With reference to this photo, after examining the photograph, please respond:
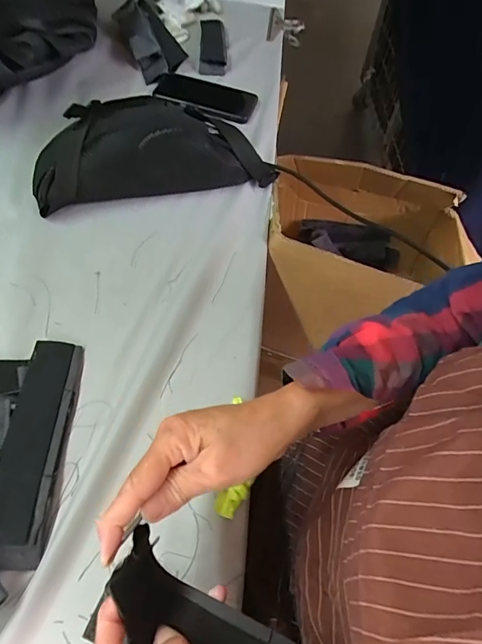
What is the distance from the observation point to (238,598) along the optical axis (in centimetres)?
33.0

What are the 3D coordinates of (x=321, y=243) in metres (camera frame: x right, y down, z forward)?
(0.203, -0.196, 1.026)

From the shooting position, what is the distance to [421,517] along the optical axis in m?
0.196

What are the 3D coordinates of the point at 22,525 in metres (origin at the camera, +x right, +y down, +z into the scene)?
(-0.176, 0.163, 0.329)

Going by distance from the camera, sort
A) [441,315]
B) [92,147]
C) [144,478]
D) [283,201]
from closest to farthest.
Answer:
[144,478] → [441,315] → [92,147] → [283,201]

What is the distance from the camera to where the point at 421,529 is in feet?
0.641

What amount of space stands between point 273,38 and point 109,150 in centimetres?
46.6

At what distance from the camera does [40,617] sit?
31.3cm

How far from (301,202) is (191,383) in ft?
2.369

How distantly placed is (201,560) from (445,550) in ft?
0.705

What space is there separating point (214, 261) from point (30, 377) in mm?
239

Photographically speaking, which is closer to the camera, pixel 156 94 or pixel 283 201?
pixel 156 94

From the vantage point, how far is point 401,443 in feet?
0.784

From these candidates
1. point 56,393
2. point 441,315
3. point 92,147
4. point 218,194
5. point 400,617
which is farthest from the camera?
point 218,194

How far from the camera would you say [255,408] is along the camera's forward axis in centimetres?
27.0

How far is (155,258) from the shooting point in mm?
492

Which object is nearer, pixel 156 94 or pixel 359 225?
pixel 156 94

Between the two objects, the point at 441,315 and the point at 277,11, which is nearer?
the point at 441,315

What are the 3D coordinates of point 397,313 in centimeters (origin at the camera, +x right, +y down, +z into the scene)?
(12.7, -0.7, 33.2)

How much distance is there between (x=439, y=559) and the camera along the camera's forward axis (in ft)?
0.612

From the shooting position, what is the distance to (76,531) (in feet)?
1.127

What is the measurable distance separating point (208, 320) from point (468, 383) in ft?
0.943

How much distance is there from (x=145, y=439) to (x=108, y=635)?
0.176 meters
